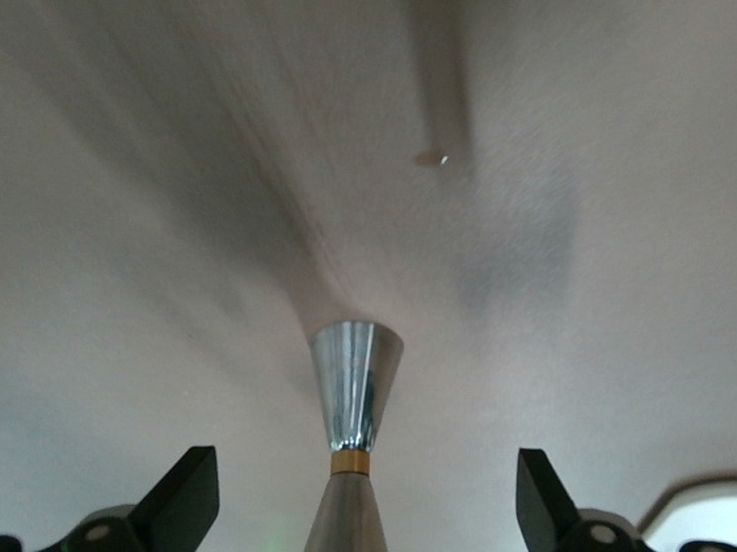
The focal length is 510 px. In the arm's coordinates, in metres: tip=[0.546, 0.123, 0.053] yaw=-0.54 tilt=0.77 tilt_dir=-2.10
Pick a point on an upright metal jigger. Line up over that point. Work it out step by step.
Upright metal jigger: pixel (353, 399)
Going straight down, the gripper lands at: (367, 478)
Offset right in the picture ≈ -0.006 m
Offset up in the picture ≈ -0.011 m (measured in the arm's xy plane; from this camera angle, the point appears above the landing spot)
Picture right, in the arm's axes = (cos(yaw), sin(yaw)) = (cos(-0.54), sin(-0.54)) = (0.858, -0.514)
Picture up, in the arm's axes = (-sin(yaw), cos(yaw)) = (0.514, 0.858)
Move = offset right · picture right + offset up · picture up = -0.006 · (0.858, -0.514) + (-0.011) · (0.514, 0.858) = (-0.011, -0.006) m
New position = tip + move = (0.546, 0.123) + (-0.011, -0.006) = (0.535, 0.117) m
Length of the move = √((-0.011)² + (-0.006)²) = 0.013 m
Already lined up (within 0.02 m)? 0.013 < 0.02, so yes
